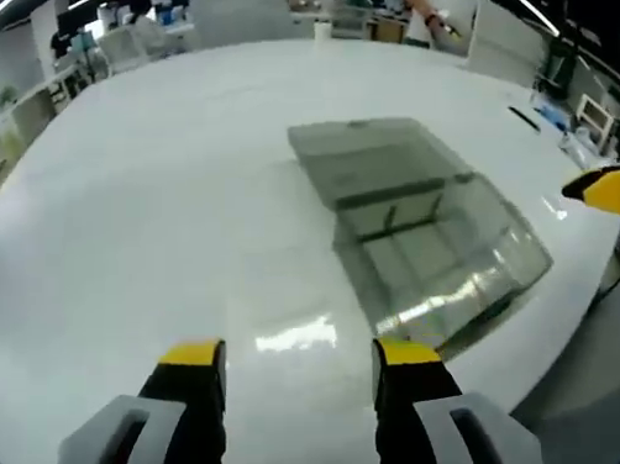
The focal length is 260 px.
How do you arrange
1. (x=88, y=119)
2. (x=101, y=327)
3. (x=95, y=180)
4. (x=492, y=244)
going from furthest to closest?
(x=88, y=119) > (x=95, y=180) > (x=492, y=244) > (x=101, y=327)

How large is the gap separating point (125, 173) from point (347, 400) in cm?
34.1

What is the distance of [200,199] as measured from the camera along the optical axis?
242 mm

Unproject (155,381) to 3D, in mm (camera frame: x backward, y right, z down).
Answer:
(-64, -49, 49)

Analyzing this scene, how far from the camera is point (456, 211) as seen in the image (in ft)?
0.79

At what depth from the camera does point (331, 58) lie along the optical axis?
62.1 centimetres

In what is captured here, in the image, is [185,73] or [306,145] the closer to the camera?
[306,145]

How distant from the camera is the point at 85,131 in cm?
36.6

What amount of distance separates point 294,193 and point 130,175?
0.691 ft

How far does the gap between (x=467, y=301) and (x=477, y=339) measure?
33mm

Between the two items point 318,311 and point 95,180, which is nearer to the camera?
point 318,311

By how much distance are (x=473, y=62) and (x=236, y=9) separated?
103.0cm

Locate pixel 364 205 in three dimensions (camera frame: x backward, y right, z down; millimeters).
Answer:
(-192, 41, -20)

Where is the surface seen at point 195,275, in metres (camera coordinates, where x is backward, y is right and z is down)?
(-0.188, -0.088, 0.034)

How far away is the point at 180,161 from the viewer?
0.28 metres

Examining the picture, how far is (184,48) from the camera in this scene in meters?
1.78

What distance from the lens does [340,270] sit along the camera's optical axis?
0.20 m

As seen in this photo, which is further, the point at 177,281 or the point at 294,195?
the point at 294,195

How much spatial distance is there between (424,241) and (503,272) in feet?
0.29

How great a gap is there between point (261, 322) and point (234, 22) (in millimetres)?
1192

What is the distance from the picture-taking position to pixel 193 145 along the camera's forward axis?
0.30 metres

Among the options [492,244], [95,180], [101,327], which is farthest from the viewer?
[95,180]

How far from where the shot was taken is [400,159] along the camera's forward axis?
0.871 feet
